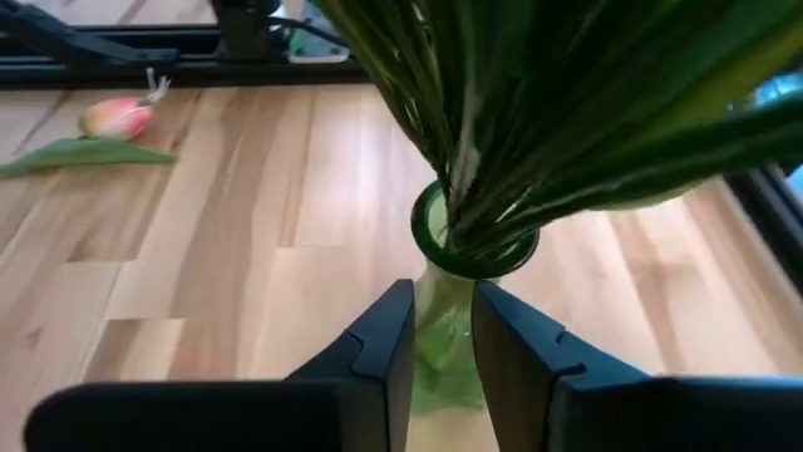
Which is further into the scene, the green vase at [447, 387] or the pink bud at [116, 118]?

the pink bud

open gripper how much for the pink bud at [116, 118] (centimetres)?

approx. 2.7 centimetres

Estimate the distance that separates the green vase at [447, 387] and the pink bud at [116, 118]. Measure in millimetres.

approx. 288 millimetres

